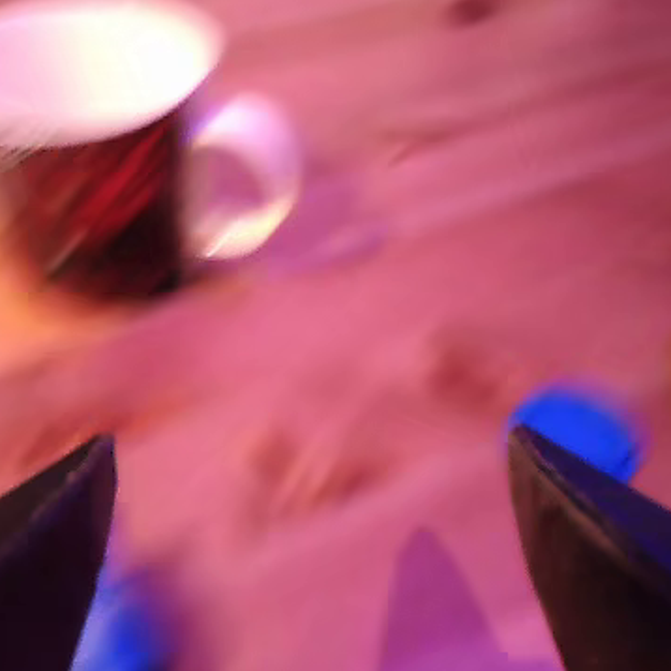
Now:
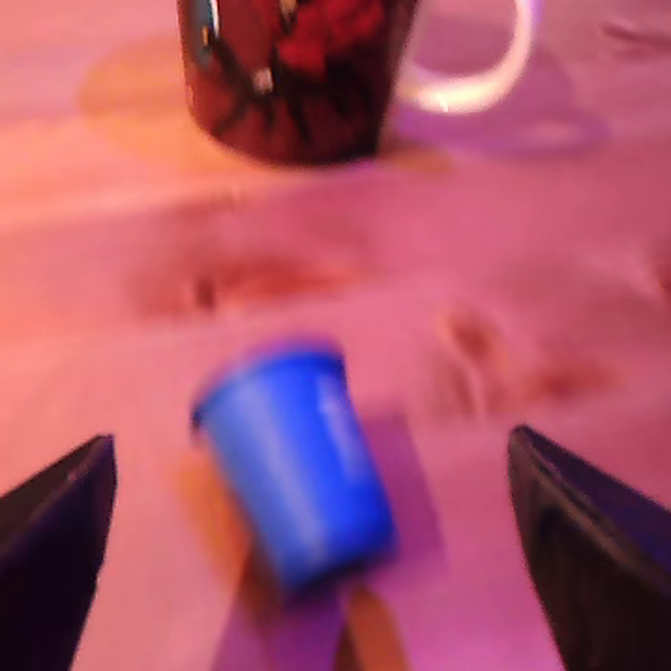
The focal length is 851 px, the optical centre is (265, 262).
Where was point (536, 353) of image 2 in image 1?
[328, 460]
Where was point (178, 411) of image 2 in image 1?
hidden
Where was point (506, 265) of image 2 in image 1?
[302, 379]
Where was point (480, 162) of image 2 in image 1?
[278, 279]
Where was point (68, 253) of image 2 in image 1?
out of view
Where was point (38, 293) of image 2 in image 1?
out of view
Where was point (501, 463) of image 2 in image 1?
[298, 574]
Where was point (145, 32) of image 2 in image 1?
out of view
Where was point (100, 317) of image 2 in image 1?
out of view
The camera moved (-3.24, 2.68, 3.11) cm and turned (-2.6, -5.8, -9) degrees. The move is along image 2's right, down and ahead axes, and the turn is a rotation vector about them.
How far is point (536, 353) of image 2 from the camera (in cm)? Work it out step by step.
In image 1: (328, 460)
Lens distortion: small
Without the rotation = (328, 460) rotated by (2.6, 5.8, 9) degrees = (385, 436)
Shift in x = 385 - 536 = -151 px
Pixels from centre = 385 - 265 = 120 px
Depth = (focal length * move right - pixels from centre * move ahead) / shift = (851 * (-3.24) - 120 * 3.11) / (-151) = (-2757.24 - 373.2) / (-151) = -3130.44 / (-151) = 20.7 cm
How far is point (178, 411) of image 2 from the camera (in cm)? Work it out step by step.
In image 1: hidden, so can't triangulate
Depth ~ 18.9 cm
